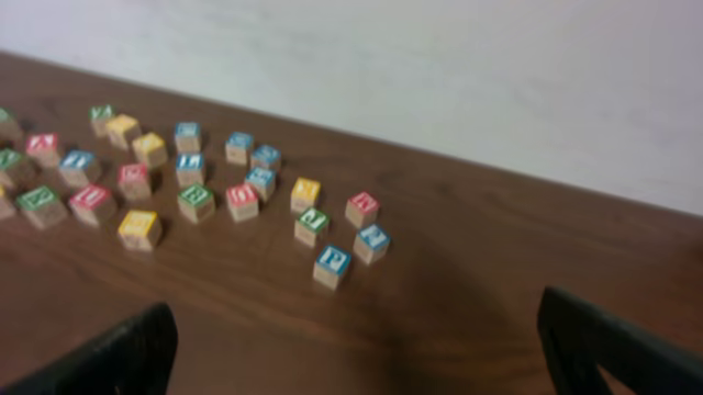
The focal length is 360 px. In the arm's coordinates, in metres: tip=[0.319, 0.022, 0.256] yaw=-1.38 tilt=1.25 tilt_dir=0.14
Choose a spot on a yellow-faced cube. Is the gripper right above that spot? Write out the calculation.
Yellow-faced cube: pixel (140, 228)
Going straight down, the gripper lands: below the picture
Offset right in the picture ≈ -0.194 m
Offset up in the picture ≈ 0.204 m
Picture right, in the arm's axes = (cos(yaw), sin(yaw)) = (cos(-1.38), sin(-1.38)) = (0.190, -0.982)
Picture up, in the arm's axes = (-sin(yaw), cos(yaw)) = (0.982, 0.190)
Move = offset right × picture right + offset up × picture up = -0.194 × (0.190, -0.982) + 0.204 × (0.982, 0.190) = (0.163, 0.229) m
Goal = tip + move = (0.319, 0.022) + (0.163, 0.229) = (0.482, 0.251) m
Length of the move = √(0.163² + 0.229²) = 0.281 m
Lined up (within 0.02 m)? 0.281 ≥ 0.02, so no
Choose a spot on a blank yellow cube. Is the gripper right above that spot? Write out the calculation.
Blank yellow cube: pixel (305, 188)
Going straight down, the gripper lands: below the picture
Offset right in the picture ≈ -0.025 m
Offset up in the picture ≈ 0.292 m
Picture right, in the arm's axes = (cos(yaw), sin(yaw)) = (cos(-1.38), sin(-1.38)) = (0.190, -0.982)
Picture up, in the arm's axes = (-sin(yaw), cos(yaw)) = (0.982, 0.190)
Move = offset right × picture right + offset up × picture up = -0.025 × (0.190, -0.982) + 0.292 × (0.982, 0.190) = (0.282, 0.080) m
Goal = tip + move = (0.319, 0.022) + (0.282, 0.080) = (0.601, 0.102) m
Length of the move = √(0.282² + 0.080²) = 0.293 m
Lined up (within 0.02 m)? 0.293 ≥ 0.02, so no
